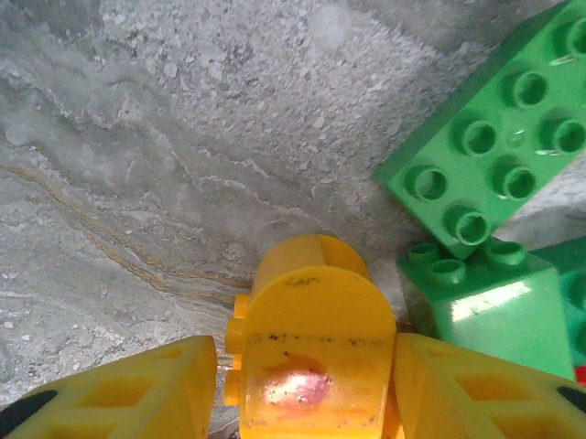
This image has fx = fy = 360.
Is the gripper going to be short of the green lego at pixel <509, 130> even after moving 1 cm in the direction it points? (yes/no) yes
how much left or right till im lined up with the green lego at pixel <509, 130>
[cm] Best guess: 5.2 cm right.
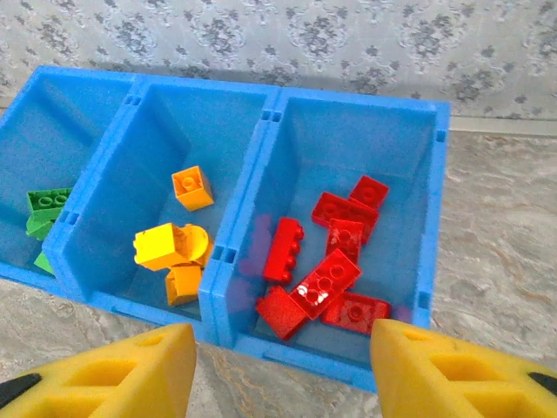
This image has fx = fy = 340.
Is the gripper going to be short of the long red lego at pixel <285, 247> even after moving 9 cm in the direction it points? (yes/no) yes
how much left or right till im lined up with the blue bin at pixel <105, 134>
[cm] Best guess: 17.2 cm left.
